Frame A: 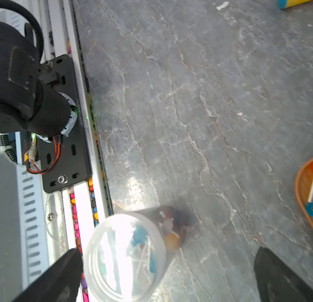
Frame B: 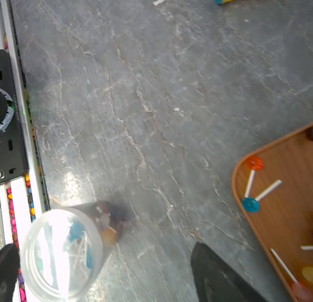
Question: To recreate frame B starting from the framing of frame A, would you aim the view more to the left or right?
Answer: right

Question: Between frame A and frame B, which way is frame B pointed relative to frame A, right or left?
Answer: right

